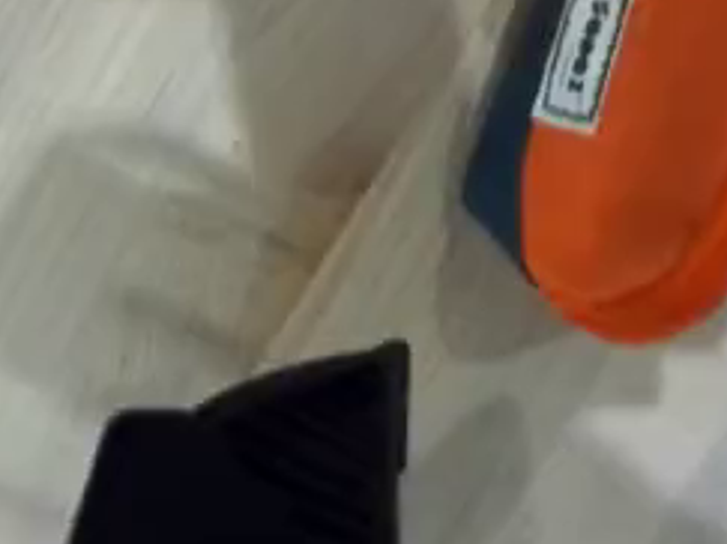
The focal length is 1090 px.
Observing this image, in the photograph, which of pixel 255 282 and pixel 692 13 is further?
pixel 255 282

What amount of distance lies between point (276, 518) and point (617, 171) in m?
0.146

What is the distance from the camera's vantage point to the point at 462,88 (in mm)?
300

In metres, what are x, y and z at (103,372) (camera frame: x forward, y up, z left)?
(0.303, -0.028, 0.071)

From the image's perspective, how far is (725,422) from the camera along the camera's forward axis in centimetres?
33.6

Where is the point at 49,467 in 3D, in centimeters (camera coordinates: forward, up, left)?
(30.7, -5.5, 8.7)

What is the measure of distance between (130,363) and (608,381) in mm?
141

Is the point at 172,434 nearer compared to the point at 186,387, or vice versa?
the point at 172,434

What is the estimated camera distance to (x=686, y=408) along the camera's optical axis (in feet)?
1.093

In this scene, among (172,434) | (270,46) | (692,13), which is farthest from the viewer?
(270,46)

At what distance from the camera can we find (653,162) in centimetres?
23.5

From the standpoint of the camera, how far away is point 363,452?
14.2 cm

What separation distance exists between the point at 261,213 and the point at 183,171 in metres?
0.024

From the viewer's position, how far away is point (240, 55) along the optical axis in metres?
0.289

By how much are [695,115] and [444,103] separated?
9.1 cm

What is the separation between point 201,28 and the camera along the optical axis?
28.6cm

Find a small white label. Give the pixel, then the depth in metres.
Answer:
(590, 46), 0.255 metres

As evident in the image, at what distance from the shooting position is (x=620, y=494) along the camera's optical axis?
336 mm
